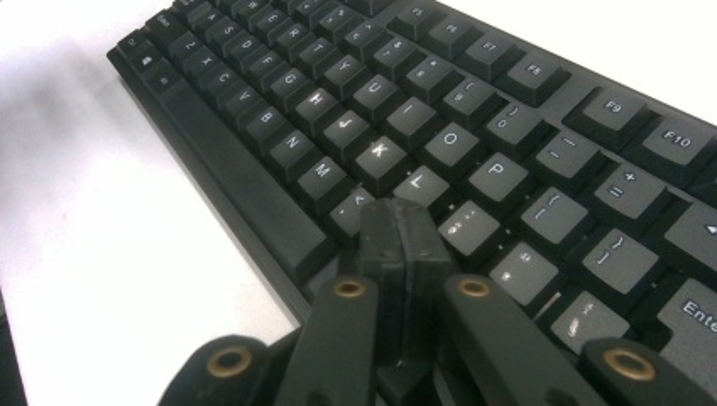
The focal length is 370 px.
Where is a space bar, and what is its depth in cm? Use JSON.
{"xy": [300, 246], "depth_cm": 11.7}
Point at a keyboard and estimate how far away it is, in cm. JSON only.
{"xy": [327, 105], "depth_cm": 14.1}
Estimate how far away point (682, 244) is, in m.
0.091
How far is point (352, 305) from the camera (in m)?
0.063
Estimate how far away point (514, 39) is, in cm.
13.9
